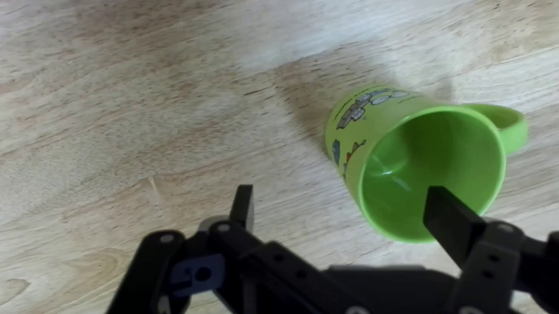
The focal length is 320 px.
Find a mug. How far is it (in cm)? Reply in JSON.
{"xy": [412, 142], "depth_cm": 26.3}
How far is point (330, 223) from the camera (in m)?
0.298
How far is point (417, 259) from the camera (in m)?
0.322
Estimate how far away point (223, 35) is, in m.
0.233
